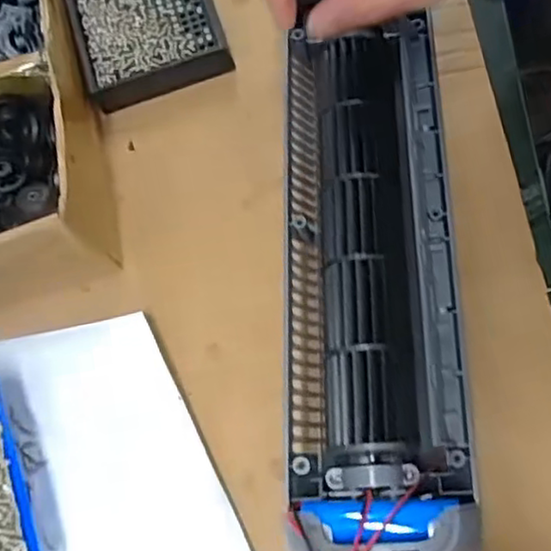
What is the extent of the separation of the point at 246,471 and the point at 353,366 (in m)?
0.094

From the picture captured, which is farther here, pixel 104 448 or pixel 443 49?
pixel 443 49

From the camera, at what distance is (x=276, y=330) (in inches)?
14.46

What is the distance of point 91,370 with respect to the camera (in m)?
0.378

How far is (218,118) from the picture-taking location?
42.2cm

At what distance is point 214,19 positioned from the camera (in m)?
0.428

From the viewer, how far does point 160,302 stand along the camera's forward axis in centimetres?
37.8

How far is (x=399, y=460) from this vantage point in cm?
29.2

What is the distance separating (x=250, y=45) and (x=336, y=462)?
271 millimetres

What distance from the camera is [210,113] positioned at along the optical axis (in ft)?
1.392

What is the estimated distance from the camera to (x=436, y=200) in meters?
0.319

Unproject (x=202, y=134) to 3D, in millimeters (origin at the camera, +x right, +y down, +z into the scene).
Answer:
(-45, -90, 420)

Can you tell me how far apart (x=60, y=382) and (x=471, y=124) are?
0.281 metres

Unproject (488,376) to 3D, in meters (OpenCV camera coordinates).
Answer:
(0.117, 0.055, 0.348)

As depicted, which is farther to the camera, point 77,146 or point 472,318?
point 77,146

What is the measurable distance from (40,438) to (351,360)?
0.180 meters

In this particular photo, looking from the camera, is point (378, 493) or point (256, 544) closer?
point (378, 493)

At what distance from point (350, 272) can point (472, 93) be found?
16.6 centimetres

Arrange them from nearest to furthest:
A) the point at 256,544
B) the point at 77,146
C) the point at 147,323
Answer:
the point at 256,544
the point at 147,323
the point at 77,146

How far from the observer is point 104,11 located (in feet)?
1.432

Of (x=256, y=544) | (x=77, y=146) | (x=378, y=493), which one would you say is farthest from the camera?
(x=77, y=146)

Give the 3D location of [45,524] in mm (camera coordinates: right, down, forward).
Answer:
(-112, 124, 357)

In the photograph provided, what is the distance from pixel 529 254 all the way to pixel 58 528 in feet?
0.933
